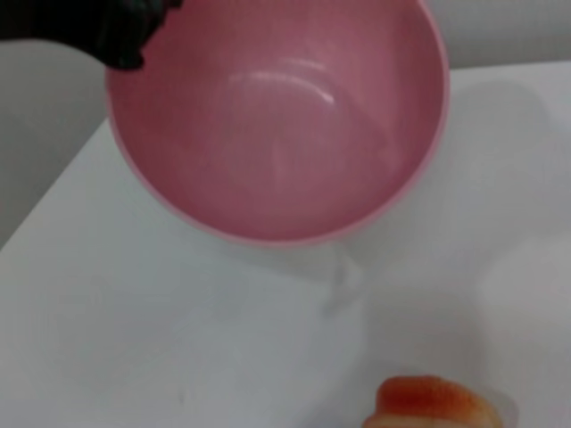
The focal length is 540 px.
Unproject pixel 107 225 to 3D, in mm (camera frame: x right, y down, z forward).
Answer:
(-179, 10, 527)

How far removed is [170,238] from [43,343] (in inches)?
5.53

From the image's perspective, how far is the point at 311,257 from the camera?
358 mm

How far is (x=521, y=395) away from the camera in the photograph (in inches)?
9.54

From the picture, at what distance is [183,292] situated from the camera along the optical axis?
0.41m

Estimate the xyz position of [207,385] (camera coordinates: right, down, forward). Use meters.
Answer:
(-0.052, 0.106, 0.338)

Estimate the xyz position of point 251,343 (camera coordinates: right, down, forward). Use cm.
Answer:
(-2.5, 8.1, 34.0)

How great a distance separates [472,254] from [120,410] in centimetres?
25.0

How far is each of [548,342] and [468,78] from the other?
20.2cm

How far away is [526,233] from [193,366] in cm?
21.9

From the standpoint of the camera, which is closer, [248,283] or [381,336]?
[381,336]

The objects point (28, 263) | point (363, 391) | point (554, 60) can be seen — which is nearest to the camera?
point (363, 391)

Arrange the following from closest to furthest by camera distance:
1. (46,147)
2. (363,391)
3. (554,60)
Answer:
(363,391)
(554,60)
(46,147)

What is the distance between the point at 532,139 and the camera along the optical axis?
12.59 inches

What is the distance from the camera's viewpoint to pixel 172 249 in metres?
0.45

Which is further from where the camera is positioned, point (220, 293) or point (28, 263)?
point (28, 263)

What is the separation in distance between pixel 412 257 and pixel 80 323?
0.29 meters

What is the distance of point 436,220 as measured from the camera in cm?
32.1

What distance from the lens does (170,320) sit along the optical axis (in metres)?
0.39

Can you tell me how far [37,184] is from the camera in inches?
37.18

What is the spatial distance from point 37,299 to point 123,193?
0.13m

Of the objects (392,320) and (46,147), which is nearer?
(392,320)

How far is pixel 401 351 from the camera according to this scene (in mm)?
283
